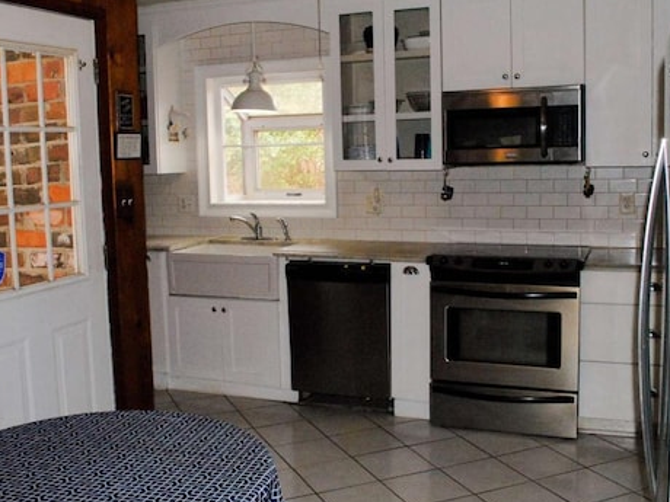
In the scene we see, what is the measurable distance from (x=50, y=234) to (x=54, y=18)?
87cm

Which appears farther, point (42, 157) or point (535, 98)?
point (535, 98)

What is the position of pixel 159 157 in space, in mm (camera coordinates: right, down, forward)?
(-1140, -606, 4733)

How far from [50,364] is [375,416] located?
1798mm

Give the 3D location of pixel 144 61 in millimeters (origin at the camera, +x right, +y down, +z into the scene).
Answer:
(-1219, -1215, 4655)

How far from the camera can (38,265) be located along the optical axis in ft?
9.57

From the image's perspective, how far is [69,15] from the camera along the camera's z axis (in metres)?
2.97

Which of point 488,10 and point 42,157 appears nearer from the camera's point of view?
point 42,157

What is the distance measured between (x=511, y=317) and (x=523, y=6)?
1.64 m

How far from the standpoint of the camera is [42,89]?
2887mm

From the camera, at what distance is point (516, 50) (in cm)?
386

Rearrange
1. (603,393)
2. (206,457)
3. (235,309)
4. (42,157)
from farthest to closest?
1. (235,309)
2. (603,393)
3. (42,157)
4. (206,457)

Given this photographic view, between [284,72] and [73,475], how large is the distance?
3.57 m

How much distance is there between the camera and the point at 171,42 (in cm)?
464

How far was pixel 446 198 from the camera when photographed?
4.40 metres

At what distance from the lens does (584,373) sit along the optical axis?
3.67 meters

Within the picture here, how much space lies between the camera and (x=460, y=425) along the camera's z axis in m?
3.84

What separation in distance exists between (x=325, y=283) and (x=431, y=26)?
154cm

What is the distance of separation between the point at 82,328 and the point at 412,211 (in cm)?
216

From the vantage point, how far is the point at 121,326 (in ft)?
10.9

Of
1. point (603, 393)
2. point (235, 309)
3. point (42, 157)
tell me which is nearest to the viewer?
point (42, 157)

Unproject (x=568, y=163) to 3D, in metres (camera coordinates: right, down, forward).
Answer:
(1.22, -0.46, 3.81)

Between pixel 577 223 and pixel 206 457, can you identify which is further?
pixel 577 223
